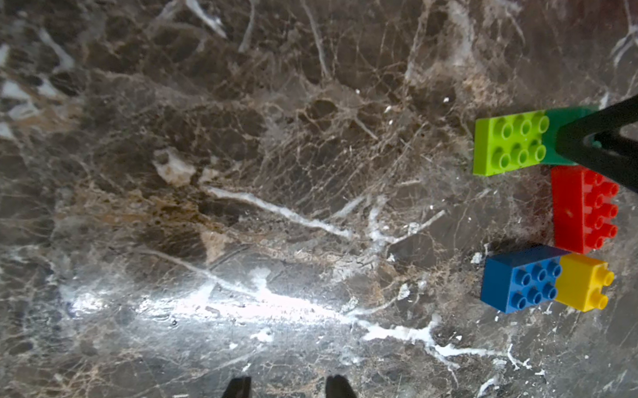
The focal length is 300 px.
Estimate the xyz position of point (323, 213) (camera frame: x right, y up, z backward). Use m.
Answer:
(0.002, -0.008, -0.157)

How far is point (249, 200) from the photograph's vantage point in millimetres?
138

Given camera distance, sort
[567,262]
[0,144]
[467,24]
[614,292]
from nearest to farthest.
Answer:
[0,144]
[467,24]
[567,262]
[614,292]

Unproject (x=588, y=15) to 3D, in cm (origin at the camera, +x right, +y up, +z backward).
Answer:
(17.5, 11.1, -22.5)

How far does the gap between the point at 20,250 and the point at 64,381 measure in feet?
0.19

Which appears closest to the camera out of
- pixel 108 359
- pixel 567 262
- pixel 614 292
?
pixel 108 359

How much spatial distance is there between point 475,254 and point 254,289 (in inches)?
6.20

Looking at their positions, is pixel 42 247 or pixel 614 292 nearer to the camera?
pixel 42 247

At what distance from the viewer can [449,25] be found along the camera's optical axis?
175 millimetres

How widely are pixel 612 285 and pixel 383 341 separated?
0.882ft

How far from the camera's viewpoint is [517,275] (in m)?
0.21

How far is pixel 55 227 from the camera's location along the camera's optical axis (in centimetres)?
10.4

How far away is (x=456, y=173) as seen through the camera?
19.5cm

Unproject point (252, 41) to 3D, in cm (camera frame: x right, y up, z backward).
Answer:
(-2.9, 6.3, -12.9)

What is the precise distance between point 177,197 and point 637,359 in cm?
53.2

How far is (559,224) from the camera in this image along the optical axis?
24.7 cm

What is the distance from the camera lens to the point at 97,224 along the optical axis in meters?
0.11

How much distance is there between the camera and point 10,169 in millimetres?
96

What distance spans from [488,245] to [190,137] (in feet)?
0.68

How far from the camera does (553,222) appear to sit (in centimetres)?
25.0

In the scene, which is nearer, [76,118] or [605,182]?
[76,118]

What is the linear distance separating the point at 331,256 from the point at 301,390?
79 millimetres

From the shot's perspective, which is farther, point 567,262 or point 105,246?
point 567,262
